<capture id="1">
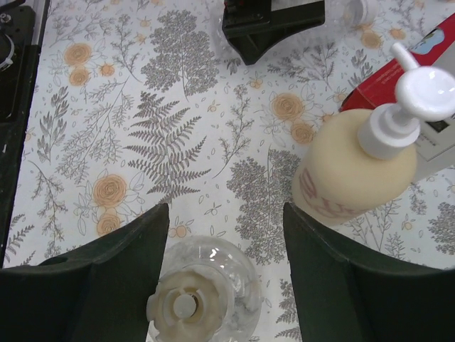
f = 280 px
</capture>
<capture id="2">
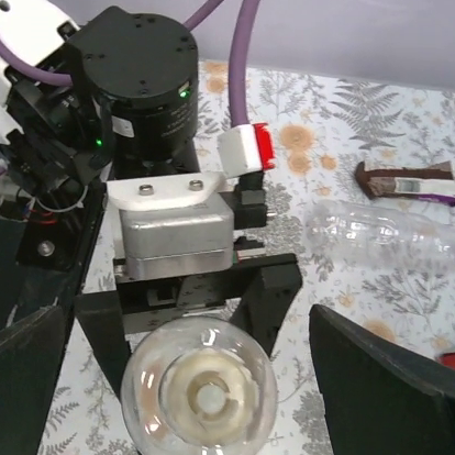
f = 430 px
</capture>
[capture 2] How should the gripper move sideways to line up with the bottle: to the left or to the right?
right
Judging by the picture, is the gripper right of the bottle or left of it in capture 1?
left
